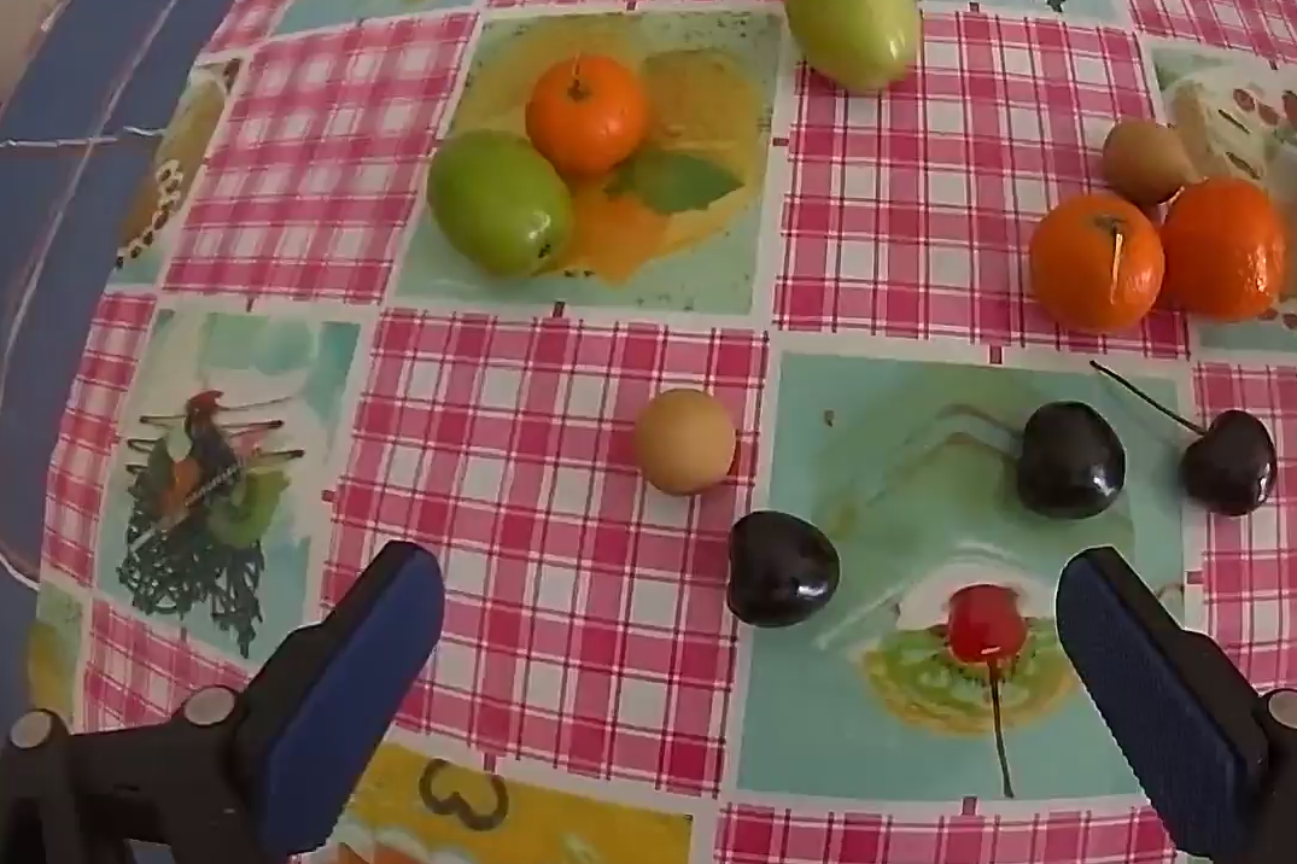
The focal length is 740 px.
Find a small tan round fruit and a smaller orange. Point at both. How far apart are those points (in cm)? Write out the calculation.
Small tan round fruit: pixel (687, 437), depth ≈ 17.2 cm
Smaller orange: pixel (1096, 262), depth ≈ 16.7 cm
Offset across the image ≈ 10.8 cm
Depth offset = 17.2 − 16.7 = 0.5 cm
Total distance = √(offset across the image² + depth offset²) = √(10.8² + 0.5²) = 10.8 cm
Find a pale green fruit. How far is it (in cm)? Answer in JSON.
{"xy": [848, 6], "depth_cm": 20.7}
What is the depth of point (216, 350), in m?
0.217
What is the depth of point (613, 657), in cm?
17.2
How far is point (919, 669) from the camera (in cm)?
16.4
